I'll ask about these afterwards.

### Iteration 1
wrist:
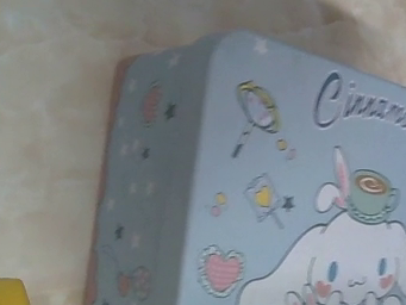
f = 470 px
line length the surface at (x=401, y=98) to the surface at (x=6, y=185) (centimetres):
17.0
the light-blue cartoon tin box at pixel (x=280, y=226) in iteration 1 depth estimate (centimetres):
16.7
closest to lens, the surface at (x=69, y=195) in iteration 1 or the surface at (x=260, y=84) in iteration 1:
surface at (x=260, y=84) in iteration 1

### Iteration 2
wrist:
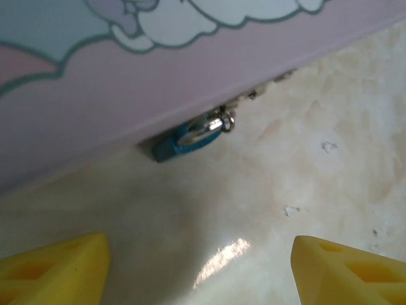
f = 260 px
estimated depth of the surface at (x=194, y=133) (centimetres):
8.3

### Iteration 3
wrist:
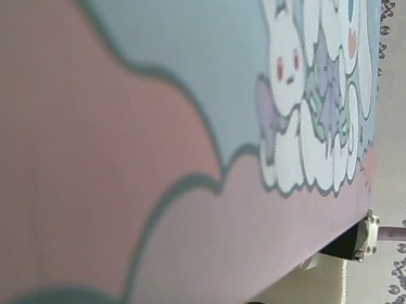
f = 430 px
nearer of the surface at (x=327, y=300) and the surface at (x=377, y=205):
surface at (x=327, y=300)
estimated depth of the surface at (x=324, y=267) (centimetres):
19.5
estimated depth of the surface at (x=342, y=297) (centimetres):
19.2
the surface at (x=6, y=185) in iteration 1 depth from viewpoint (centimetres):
18.8
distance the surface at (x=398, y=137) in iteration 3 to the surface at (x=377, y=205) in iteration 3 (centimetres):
10.1
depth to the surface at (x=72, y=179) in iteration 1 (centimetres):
20.2
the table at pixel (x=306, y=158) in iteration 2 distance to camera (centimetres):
15.4
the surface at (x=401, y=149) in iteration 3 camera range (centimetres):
64.5
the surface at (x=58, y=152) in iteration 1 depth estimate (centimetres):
19.8
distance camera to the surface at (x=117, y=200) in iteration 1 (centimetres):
19.1
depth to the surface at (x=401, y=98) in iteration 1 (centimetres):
20.6
